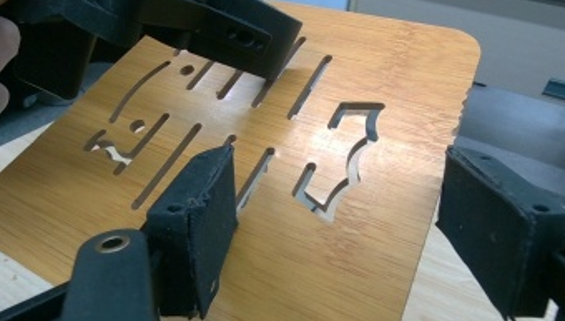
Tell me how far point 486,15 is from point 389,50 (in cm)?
136.9

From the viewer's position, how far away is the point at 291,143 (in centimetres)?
11.1

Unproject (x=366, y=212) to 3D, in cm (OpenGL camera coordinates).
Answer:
(2.2, -1.3, -9.3)

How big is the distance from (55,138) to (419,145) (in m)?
0.12

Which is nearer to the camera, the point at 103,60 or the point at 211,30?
the point at 211,30

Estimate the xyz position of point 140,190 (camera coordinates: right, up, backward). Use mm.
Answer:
(-42, -9, -110)

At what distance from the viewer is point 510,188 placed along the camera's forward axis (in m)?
0.07

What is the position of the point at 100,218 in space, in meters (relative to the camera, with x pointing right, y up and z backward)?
(-0.051, -0.016, -0.106)

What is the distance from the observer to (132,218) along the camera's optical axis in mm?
104

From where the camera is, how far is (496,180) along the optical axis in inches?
2.83

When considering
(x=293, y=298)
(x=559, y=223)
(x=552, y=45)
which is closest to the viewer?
(x=559, y=223)

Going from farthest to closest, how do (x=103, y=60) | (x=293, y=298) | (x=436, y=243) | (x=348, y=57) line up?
(x=103, y=60)
(x=436, y=243)
(x=348, y=57)
(x=293, y=298)

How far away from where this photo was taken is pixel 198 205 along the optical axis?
0.07 m

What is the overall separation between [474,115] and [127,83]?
194.5 centimetres

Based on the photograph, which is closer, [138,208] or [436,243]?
[138,208]

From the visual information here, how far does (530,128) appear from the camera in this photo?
5.583 feet

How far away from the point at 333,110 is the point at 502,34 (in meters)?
1.41

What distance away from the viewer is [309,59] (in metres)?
0.14

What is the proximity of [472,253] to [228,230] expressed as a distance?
0.06 metres

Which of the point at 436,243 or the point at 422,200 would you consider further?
the point at 436,243

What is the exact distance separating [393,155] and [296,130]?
0.03m

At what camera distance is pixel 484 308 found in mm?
327

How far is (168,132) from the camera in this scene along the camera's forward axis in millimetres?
127
